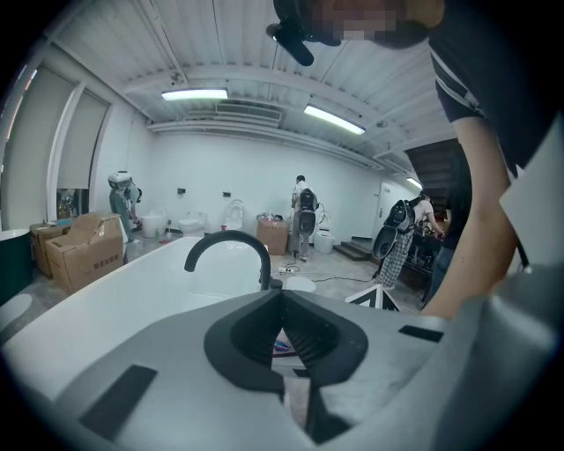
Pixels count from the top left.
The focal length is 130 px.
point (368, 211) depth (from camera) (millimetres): 4057
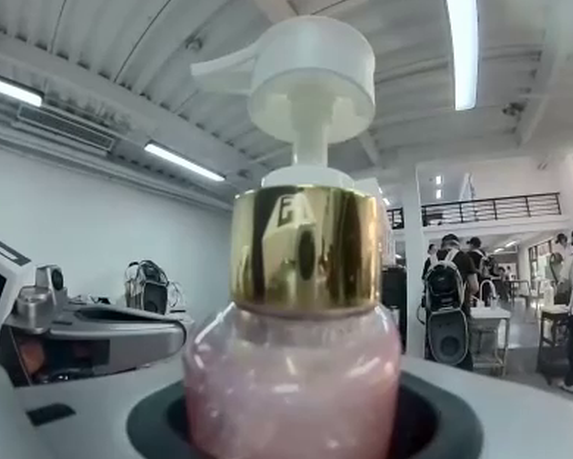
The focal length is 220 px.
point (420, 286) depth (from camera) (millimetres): 2439
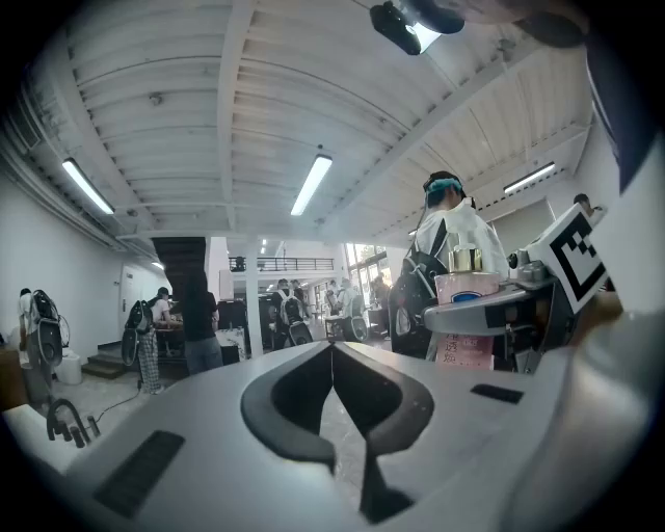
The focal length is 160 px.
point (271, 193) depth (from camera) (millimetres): 2415
